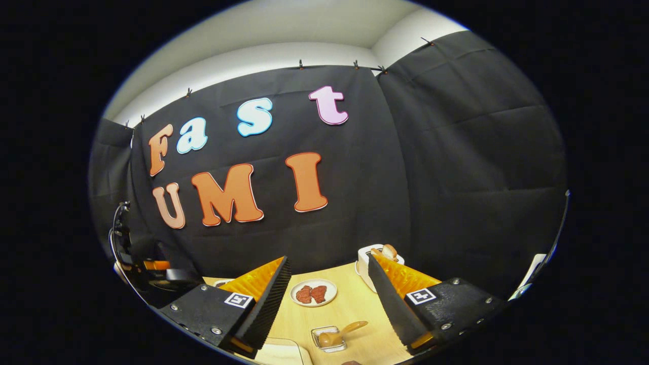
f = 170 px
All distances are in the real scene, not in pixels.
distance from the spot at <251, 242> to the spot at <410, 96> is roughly 48.1 inches
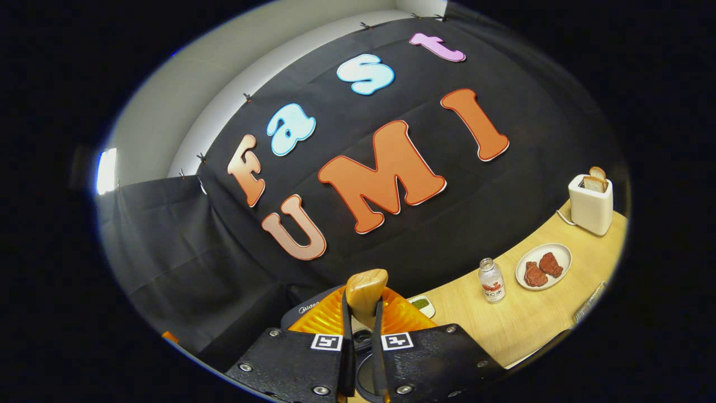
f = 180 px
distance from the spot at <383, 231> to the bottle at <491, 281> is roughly 16.3 inches
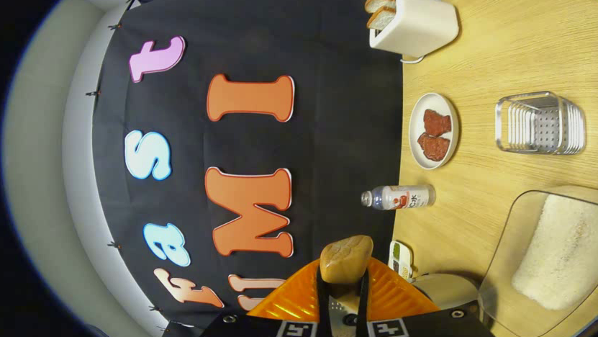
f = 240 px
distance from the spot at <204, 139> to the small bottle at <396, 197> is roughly 24.0 inches
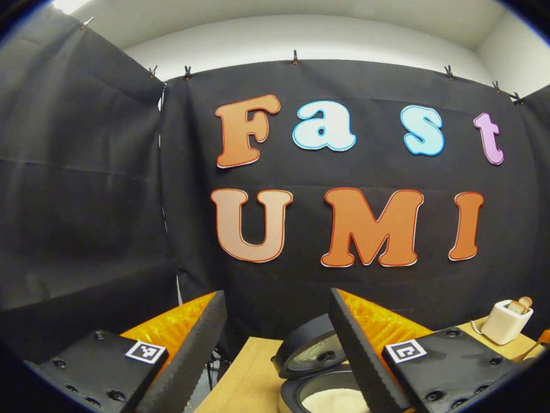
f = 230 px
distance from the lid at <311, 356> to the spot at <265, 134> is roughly 31.2 inches
